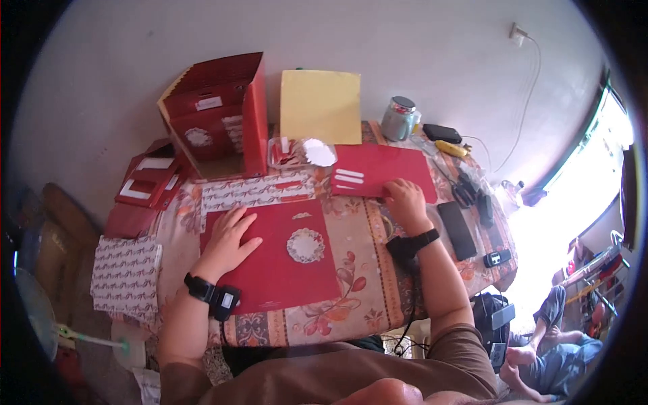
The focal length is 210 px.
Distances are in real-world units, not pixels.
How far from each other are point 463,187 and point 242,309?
622mm

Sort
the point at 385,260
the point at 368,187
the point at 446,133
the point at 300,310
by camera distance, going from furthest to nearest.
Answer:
1. the point at 446,133
2. the point at 368,187
3. the point at 385,260
4. the point at 300,310

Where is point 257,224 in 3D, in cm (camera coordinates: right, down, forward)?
(-13.1, 5.7, 41.0)

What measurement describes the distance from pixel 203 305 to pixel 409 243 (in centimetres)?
39.9

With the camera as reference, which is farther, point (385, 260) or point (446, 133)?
point (446, 133)

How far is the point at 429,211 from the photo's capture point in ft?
1.467

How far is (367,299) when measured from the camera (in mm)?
344

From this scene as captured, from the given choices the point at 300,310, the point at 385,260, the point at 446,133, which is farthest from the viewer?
the point at 446,133

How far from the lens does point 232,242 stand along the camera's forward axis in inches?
13.22

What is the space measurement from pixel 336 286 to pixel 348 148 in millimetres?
342

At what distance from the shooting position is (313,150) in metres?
0.486

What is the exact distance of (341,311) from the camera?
0.330 m

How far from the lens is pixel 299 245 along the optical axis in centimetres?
39.5

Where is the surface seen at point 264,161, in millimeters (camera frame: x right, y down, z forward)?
(-130, -80, 460)

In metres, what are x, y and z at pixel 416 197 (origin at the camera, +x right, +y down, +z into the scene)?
(0.188, 0.001, 0.384)

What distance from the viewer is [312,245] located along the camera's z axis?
397mm

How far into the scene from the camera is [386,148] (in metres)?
0.564

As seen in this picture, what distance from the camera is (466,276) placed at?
36.2 centimetres

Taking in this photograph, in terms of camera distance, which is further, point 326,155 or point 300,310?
point 326,155

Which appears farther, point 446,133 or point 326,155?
point 446,133

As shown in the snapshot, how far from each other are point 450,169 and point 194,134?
699 mm

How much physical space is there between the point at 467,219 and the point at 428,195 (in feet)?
0.445

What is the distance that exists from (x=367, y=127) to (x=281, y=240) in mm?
442
